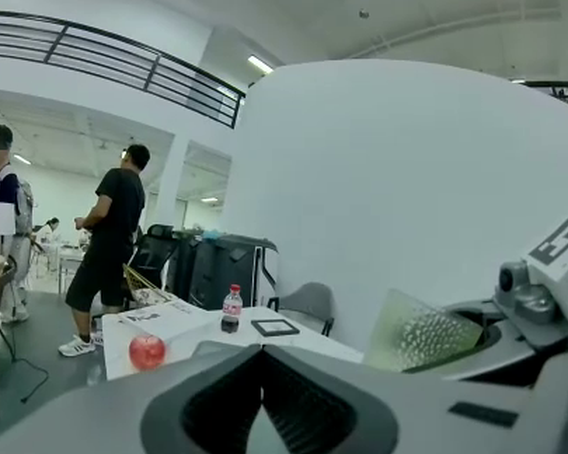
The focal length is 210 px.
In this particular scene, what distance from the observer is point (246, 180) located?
2787mm

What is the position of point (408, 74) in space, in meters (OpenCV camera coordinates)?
(1.063, -1.270, 1.473)

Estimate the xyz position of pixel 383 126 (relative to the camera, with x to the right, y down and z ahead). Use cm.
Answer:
(81.2, -81.1, 159.0)

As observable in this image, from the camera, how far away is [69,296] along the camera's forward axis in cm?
107.6

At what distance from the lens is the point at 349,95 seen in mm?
1861

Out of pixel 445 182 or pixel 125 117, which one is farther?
pixel 125 117

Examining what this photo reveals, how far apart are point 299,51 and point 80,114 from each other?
4.47m

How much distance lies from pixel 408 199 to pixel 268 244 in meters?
1.13

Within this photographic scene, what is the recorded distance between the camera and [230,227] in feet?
9.25

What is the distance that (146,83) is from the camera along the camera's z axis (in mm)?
2351

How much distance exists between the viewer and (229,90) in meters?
3.22

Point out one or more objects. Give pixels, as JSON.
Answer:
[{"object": "cup", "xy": [431, 332]}]

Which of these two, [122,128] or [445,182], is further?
[122,128]

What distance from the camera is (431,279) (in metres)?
1.20

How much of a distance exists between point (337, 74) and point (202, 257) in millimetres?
2273

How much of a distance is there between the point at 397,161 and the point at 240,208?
6.259 feet

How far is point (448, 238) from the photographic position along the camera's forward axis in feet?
3.87
